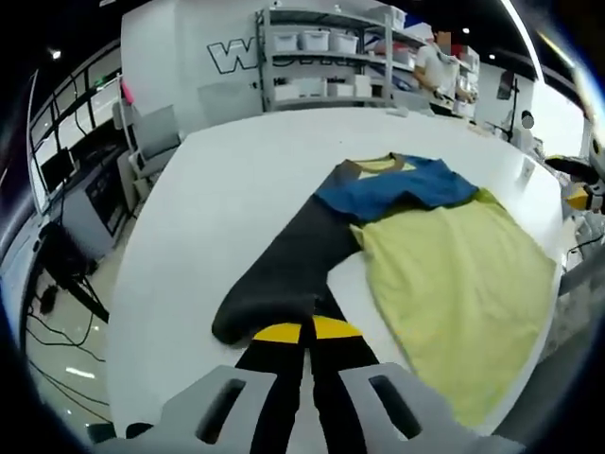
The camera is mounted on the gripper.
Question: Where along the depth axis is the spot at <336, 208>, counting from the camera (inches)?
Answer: 10.0 inches

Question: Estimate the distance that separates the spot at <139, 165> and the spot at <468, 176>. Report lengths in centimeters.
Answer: 240.9 centimeters

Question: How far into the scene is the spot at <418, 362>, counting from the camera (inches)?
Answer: 4.5 inches

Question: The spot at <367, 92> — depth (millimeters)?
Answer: 2043 millimeters

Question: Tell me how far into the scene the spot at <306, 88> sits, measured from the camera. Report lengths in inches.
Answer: 76.0 inches

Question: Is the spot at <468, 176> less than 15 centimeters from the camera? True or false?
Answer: false

